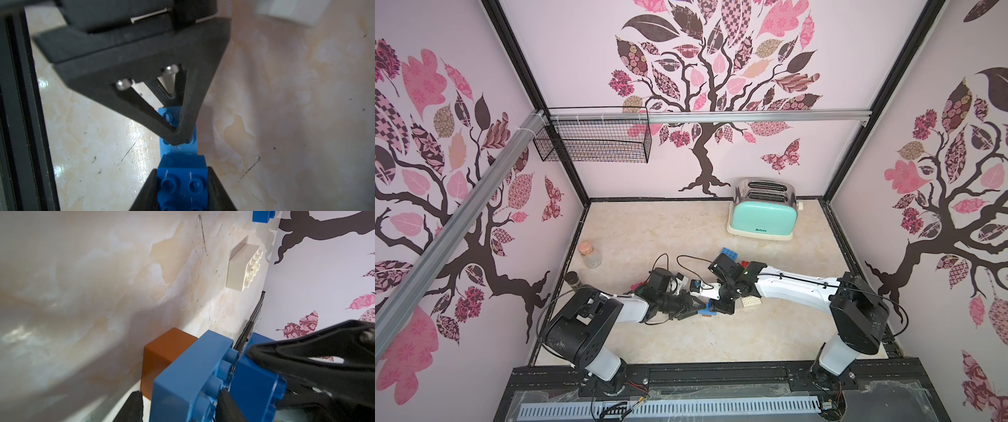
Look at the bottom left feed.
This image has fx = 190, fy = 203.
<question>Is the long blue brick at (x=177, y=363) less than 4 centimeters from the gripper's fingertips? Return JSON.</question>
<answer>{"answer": true}</answer>
